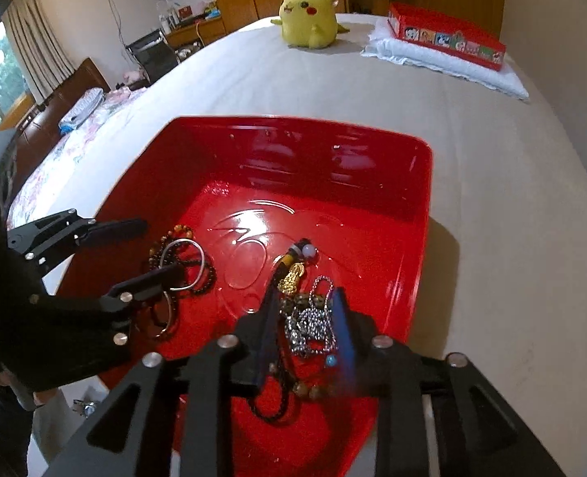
Range to point (226,370)?
Answer:
7.0 centimetres
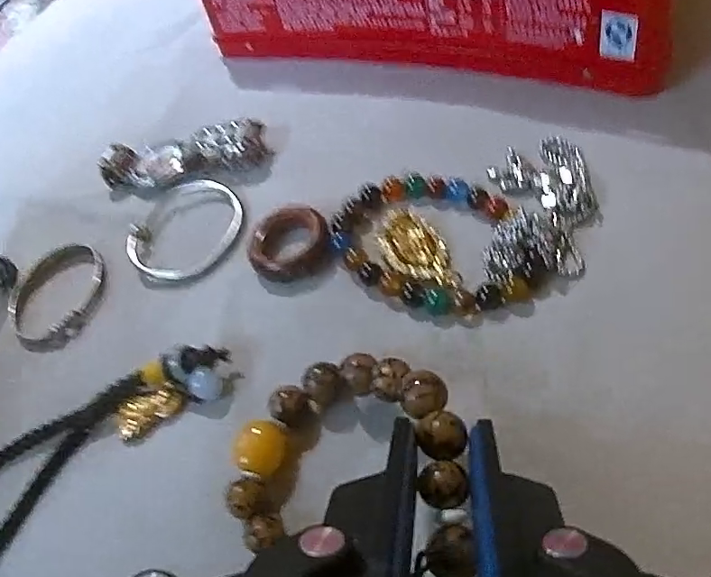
Range to point (697,441)?
Answer:
12.4 centimetres
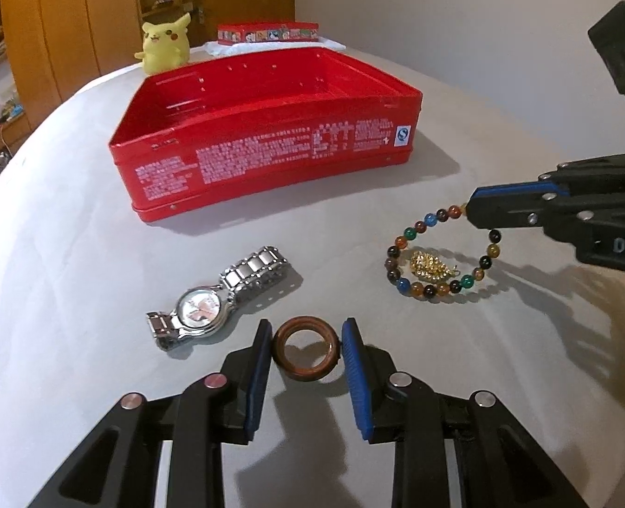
Range to point (405,59)?
Answer:
116.1 centimetres
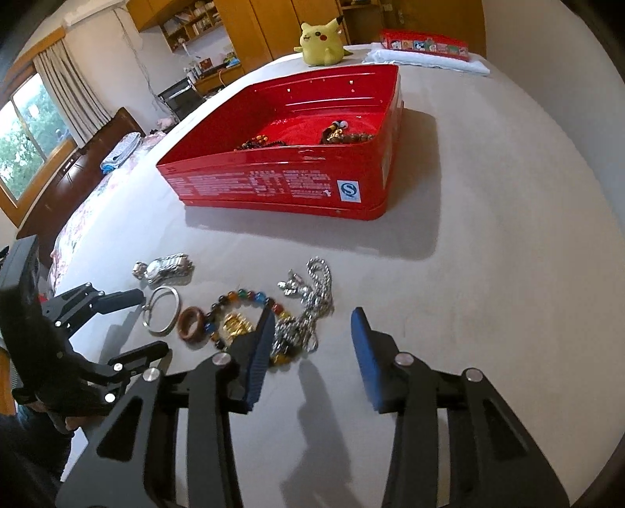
Range to point (175,198)?
Answer:
28.8 centimetres
